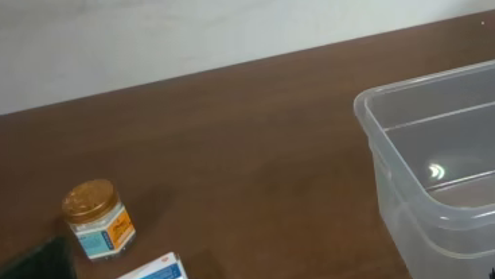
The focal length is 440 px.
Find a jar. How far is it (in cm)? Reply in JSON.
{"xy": [92, 206], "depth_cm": 31.4}
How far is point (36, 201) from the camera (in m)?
0.412
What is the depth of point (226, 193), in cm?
38.1
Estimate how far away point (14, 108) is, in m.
0.589
